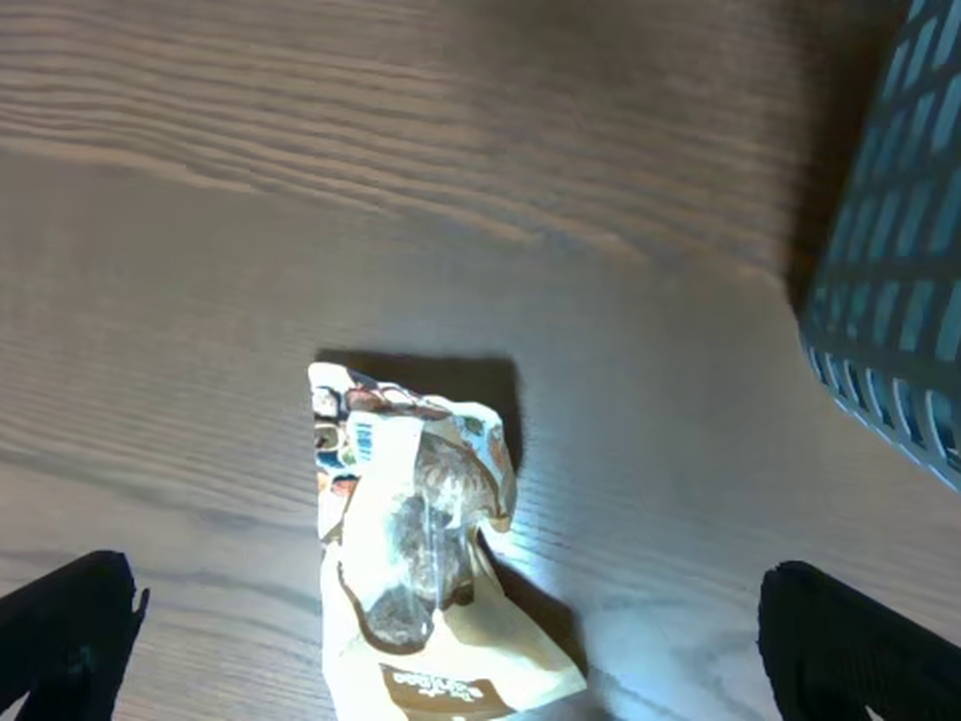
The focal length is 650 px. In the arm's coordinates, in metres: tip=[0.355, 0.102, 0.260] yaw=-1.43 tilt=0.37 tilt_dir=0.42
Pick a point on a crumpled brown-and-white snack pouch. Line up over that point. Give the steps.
Crumpled brown-and-white snack pouch: at (411, 531)
Spot straight below the gripper: (496, 374)
Offset right in the image ≈ -0.043 m
Offset up in the image ≈ -0.081 m
Image right, in the arm's axes = (cos(yaw), sin(yaw)) = (cos(-1.43), sin(-1.43)) = (0.140, -0.990)
Image up, in the arm's axes = (-sin(yaw), cos(yaw)) = (0.990, 0.140)
Move = offset right * image right + offset up * image up = -0.043 * (0.140, -0.990) + (-0.081) * (0.990, 0.140) = (-0.086, 0.031) m
Goal = tip + move = (0.355, 0.102) + (-0.086, 0.031) = (0.269, 0.133) m
Length of the move = sqrt((-0.086)^2 + 0.031^2) = 0.091 m
Lined up before the move (within 0.02 m)? 0.091 >= 0.02, so no
